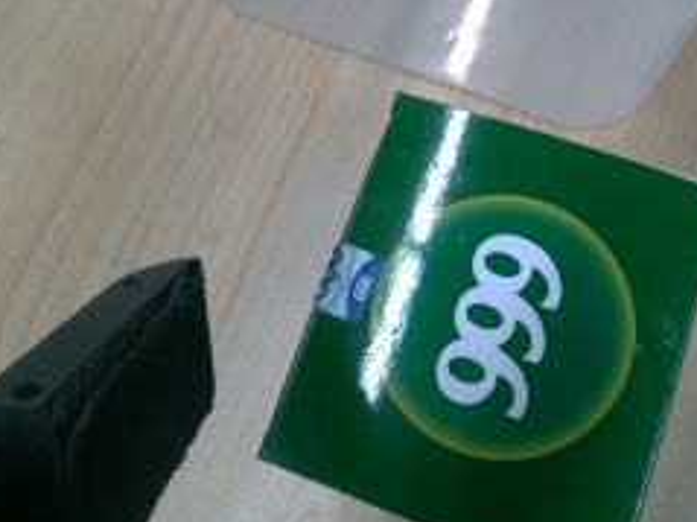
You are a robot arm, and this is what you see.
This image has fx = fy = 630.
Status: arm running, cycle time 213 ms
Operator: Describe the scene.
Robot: A glossy green box with a round emblem and large white digits lies on a light wood-grain surface. A blue and white sticker sits on one edge of the box, and a translucent sheet-like object with rounded corners is at the top. A black gripper finger reaches in from the lower left.
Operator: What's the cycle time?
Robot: 213 ms
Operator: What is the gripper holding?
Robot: The gripper doesn't appear to be holding anything in view.
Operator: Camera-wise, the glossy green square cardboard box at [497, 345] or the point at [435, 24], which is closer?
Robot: glossy green square cardboard box at [497, 345]
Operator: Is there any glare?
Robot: Yes, bright streaks of light reflect off the green box and the translucent object.
